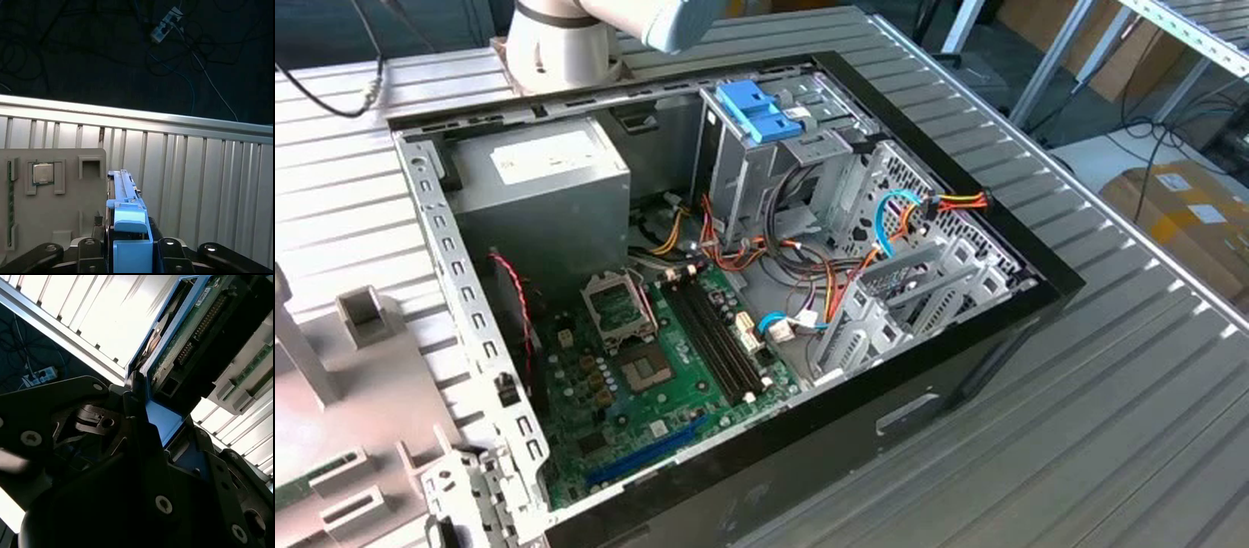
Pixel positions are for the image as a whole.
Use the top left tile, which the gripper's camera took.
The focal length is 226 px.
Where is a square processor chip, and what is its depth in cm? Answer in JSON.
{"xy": [42, 173], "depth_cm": 37.5}
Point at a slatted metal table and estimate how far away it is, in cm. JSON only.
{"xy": [197, 171], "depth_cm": 43.2}
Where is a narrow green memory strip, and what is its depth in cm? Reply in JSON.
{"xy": [10, 210], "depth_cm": 35.8}
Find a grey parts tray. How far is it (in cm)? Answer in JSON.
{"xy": [73, 165], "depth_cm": 39.1}
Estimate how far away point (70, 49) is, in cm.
123.1
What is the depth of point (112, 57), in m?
1.262
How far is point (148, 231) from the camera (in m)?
0.117
